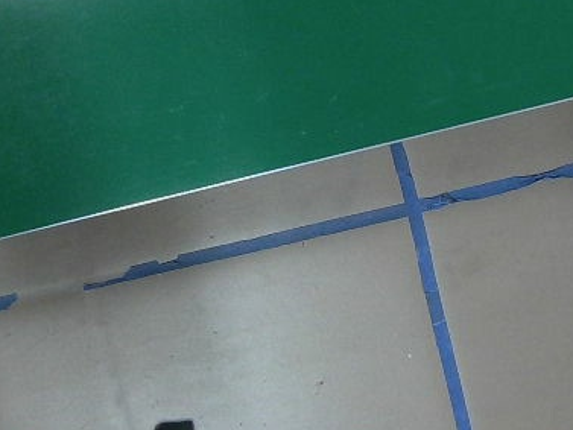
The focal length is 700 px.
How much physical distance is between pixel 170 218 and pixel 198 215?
0.021 meters

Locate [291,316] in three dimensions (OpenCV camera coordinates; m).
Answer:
(0.004, 0.074, 0.522)

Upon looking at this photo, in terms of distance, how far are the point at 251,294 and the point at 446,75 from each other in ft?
0.716

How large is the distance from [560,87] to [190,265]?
0.288 metres

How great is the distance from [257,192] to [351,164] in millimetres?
72

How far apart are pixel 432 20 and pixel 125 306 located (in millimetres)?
306

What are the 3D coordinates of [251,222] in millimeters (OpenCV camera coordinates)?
(-25, 5, 519)

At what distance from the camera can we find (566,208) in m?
0.480

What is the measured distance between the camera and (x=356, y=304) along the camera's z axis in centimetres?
51.3

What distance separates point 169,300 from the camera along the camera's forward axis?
53.6cm

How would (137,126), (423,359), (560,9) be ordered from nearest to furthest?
(560,9) < (137,126) < (423,359)

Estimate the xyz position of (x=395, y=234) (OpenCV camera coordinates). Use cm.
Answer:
(7.9, 1.4, 50.3)

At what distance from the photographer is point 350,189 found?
1.654 ft

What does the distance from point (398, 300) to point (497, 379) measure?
0.299 ft

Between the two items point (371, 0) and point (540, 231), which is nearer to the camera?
point (371, 0)

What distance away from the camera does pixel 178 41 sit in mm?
439

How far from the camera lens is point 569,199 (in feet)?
1.571

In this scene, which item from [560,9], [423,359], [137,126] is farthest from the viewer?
[423,359]

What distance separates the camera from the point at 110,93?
1.474 feet

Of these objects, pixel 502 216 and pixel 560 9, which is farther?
pixel 502 216

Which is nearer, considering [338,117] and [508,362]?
[338,117]

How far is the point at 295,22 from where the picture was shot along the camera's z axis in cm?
42.5

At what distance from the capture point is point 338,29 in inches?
16.55
